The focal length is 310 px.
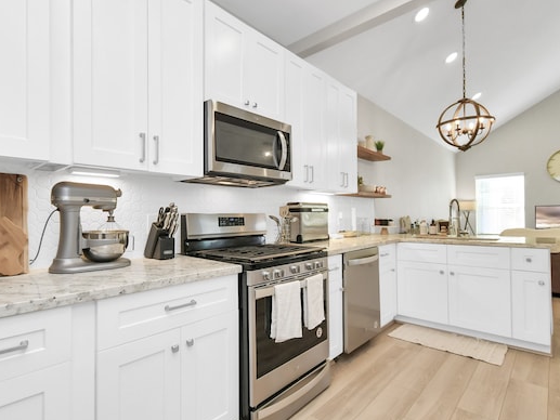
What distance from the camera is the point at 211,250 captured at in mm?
2110

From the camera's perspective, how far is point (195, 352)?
1407 millimetres

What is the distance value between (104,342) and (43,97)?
102cm

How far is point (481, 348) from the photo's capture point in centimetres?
292

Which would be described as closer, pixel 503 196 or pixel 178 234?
pixel 178 234

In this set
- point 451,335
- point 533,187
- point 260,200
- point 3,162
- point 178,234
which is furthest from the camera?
point 533,187

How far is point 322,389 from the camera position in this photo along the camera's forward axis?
2.12 metres

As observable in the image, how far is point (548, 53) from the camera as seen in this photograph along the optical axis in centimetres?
549

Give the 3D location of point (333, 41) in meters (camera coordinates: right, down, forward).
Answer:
(0.47, -1.53, 2.89)

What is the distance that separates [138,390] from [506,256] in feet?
10.3

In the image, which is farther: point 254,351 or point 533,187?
point 533,187

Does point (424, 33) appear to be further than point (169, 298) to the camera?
Yes

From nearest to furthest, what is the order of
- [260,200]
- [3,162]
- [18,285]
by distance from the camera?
[18,285] < [3,162] < [260,200]

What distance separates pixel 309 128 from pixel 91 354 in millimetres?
2267

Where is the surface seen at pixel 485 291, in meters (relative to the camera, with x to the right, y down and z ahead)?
(1.89, 0.76, 3.05)

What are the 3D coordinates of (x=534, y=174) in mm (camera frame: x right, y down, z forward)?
(5727, -792, 7565)

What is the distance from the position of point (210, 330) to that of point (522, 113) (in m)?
9.12

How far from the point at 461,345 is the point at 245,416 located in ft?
7.44

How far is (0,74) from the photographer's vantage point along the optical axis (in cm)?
112

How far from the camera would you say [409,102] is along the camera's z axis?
4.94m

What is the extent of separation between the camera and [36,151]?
1.21 m

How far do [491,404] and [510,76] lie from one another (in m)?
5.63

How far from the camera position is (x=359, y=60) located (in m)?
3.52
